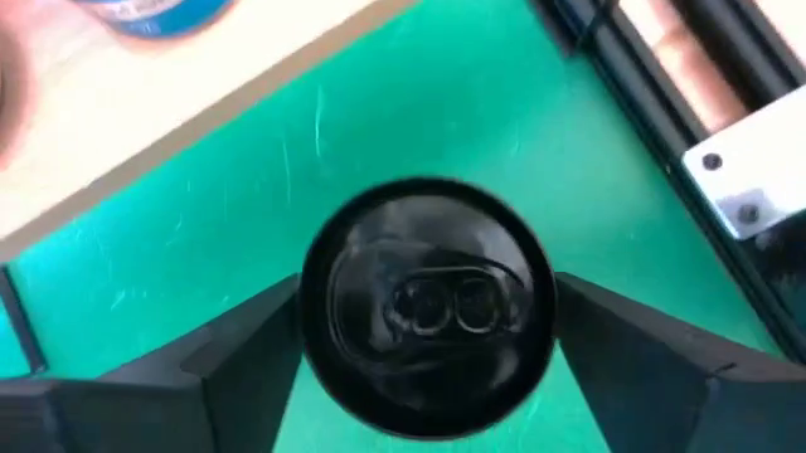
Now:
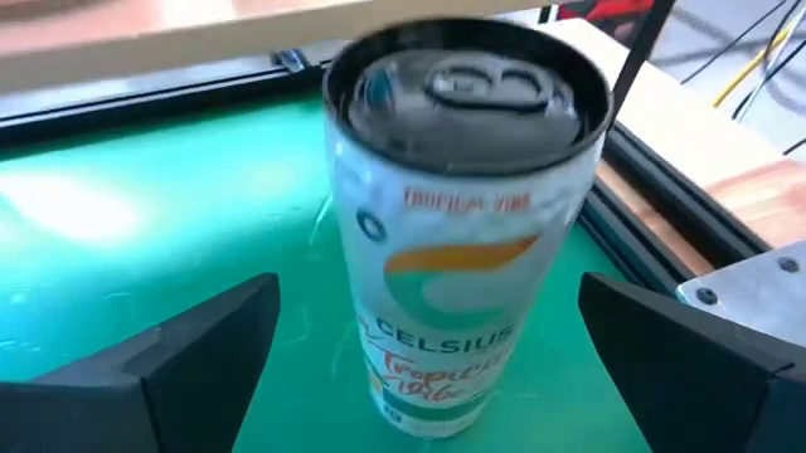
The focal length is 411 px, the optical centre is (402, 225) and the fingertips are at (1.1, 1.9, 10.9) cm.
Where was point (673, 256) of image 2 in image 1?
[684, 105]
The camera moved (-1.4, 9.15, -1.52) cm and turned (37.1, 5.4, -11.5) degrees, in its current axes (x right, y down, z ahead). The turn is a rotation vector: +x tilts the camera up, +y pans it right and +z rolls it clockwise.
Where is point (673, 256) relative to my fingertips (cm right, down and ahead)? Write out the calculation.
Match in image 1: (684, 105)
Lens distortion: small
Without the rotation = (684, 105) rotated by (-37.1, -5.4, 11.5) degrees = (637, 437)
Disparity in y = 437 - 256 = 181 px
Pixels from centre = 437 - 225 = 212 px
Depth = (focal length * move down - pixels from centre * move ahead) / disparity = (411 * 9.15 - 212 * (-1.52)) / 181 = (3760.65 - (-322.24)) / 181 = 4082.89 / 181 = 22.6 cm
Right of the camera ~ 15.1 cm
Down from the camera ~ 1.7 cm
Offset = (right, down, depth) - fingertips = (15.1, 1.7, 22.6) - (1.1, 1.9, 10.9) = (14.0, -0.2, 11.7) cm
Between the fingers? no
